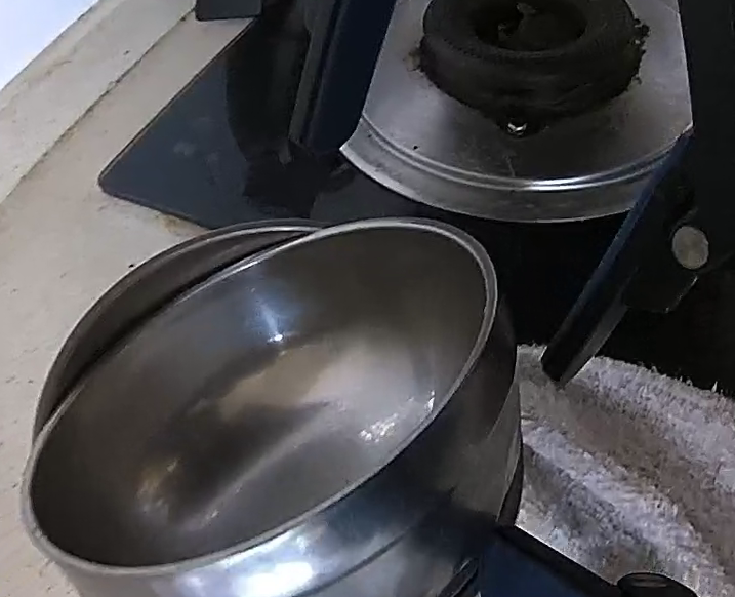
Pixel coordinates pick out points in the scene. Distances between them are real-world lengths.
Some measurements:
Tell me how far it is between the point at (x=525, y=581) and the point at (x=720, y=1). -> ~9.2 centimetres.
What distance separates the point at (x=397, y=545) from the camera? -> ~11.9 centimetres.
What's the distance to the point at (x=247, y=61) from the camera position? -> ~38.2 centimetres.
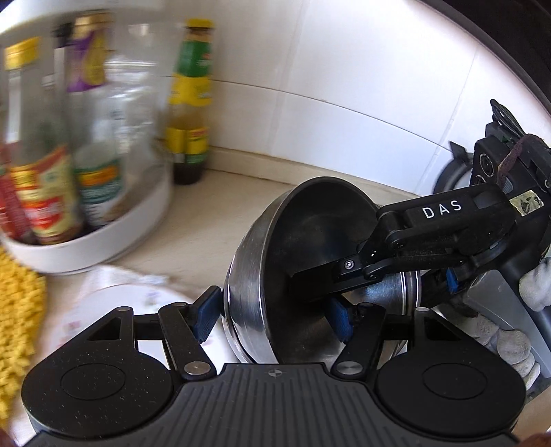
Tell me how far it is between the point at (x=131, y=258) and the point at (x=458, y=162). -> ~54.7 centimetres.
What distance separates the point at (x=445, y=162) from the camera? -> ~43.8 centimetres.
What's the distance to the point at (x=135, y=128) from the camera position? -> ~27.2 centimetres.
